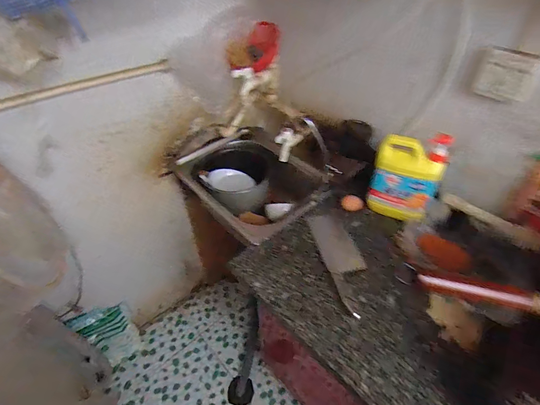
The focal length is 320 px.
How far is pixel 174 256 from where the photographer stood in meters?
1.353

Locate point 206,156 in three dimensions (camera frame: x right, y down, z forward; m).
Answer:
(-0.222, -0.160, 1.102)

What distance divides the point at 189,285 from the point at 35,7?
1153 millimetres

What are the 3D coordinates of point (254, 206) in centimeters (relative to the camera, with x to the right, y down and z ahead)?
(-5.1, 1.2, 104.1)

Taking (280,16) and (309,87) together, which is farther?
(309,87)

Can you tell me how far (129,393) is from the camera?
3.996 feet

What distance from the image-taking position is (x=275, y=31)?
0.872 metres

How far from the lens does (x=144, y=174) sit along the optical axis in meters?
1.014

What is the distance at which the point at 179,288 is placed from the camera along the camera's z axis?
1.441 m

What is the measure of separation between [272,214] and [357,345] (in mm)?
481

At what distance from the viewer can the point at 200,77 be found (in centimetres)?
93.1

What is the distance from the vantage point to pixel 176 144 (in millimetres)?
1025

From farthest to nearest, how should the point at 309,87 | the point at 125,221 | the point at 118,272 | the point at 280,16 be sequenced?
the point at 118,272, the point at 125,221, the point at 309,87, the point at 280,16

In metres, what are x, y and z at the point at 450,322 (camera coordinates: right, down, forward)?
(0.368, 0.244, 0.646)

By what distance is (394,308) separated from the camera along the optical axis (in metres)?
0.661

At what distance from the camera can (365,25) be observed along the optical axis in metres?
0.772

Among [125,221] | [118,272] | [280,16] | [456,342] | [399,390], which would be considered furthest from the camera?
[118,272]

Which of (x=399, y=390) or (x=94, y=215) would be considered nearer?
(x=399, y=390)

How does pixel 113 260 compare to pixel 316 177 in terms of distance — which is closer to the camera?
pixel 316 177

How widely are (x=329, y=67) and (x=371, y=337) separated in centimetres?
68.7

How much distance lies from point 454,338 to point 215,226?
3.199ft

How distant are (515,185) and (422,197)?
0.183 m

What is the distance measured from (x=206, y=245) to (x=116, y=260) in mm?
372
